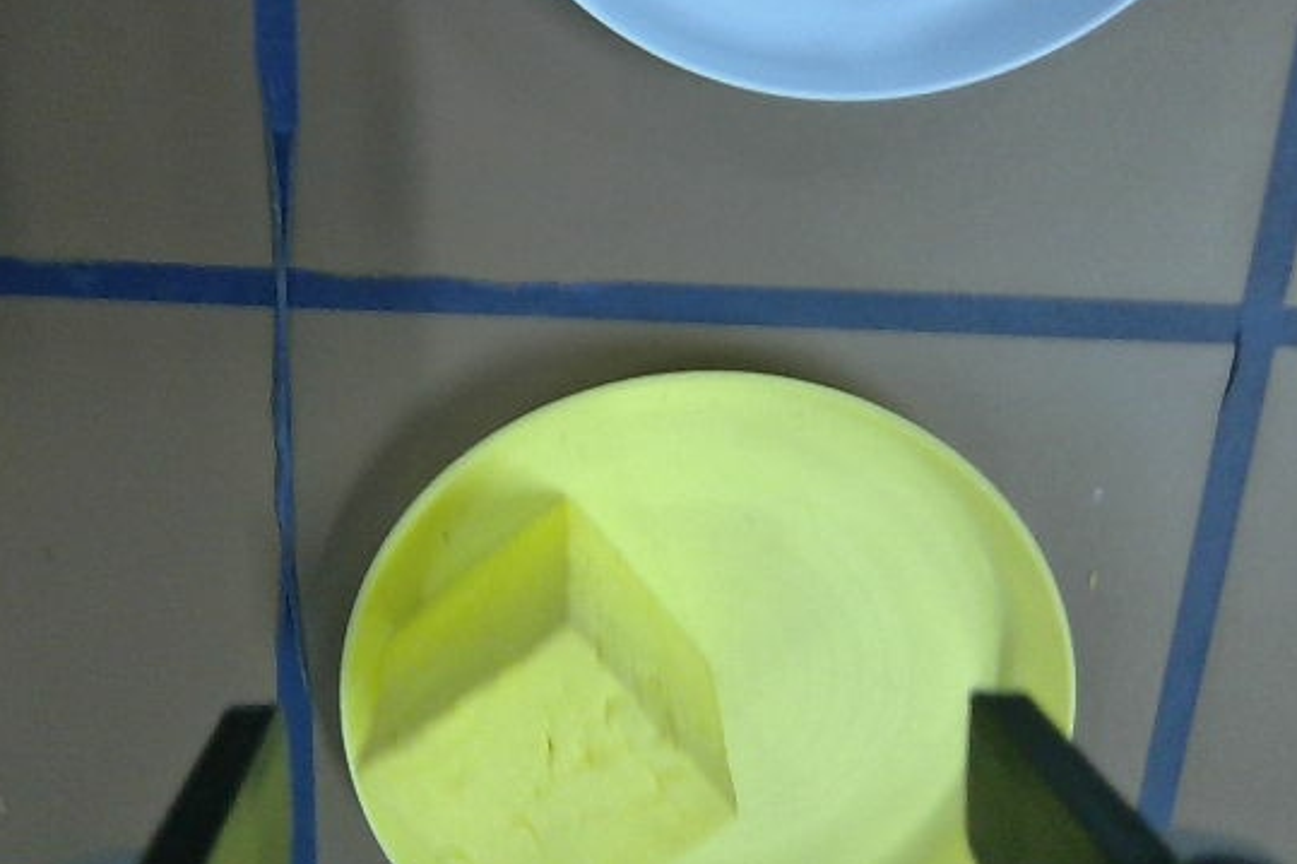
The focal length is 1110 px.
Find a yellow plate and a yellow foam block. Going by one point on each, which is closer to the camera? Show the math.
Yellow plate: pixel (848, 634), depth ≈ 31.8 cm
Yellow foam block: pixel (547, 730), depth ≈ 25.5 cm
Depths: 25.5 < 31.8
Answer: yellow foam block
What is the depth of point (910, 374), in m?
0.298
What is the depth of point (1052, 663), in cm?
30.9
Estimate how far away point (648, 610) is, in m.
0.303
